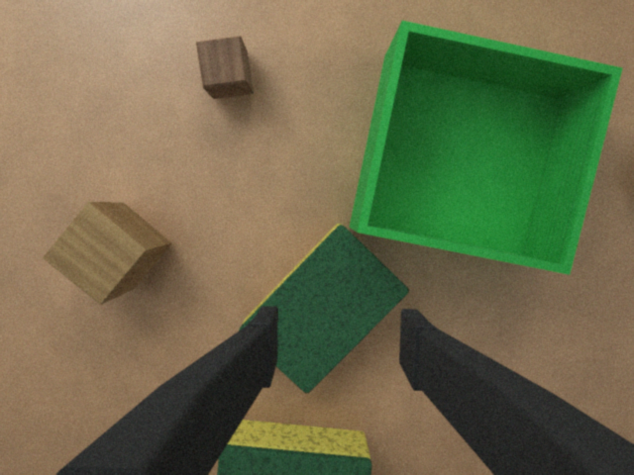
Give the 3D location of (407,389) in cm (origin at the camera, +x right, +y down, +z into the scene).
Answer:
(7.2, 12.0, 31.0)

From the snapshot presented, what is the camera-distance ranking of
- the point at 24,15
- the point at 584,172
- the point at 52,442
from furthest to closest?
the point at 52,442
the point at 24,15
the point at 584,172

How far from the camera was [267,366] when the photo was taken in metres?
0.144

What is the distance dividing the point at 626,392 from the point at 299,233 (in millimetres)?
289

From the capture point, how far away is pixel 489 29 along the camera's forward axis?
0.945 ft

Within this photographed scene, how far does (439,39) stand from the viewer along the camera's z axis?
0.773 ft

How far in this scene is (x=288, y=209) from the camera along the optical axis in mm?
297

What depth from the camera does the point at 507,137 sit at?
0.292 m

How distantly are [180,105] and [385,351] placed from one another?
0.799 ft

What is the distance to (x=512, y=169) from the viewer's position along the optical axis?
29.4 cm

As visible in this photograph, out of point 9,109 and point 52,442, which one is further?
point 52,442

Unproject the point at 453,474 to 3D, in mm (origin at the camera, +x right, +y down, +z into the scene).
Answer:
(110, 191, 316)

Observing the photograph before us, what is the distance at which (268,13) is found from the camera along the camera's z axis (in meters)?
0.285

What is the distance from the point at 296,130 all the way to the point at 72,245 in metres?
0.170

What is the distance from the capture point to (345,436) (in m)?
0.300

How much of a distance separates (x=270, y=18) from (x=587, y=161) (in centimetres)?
23.5
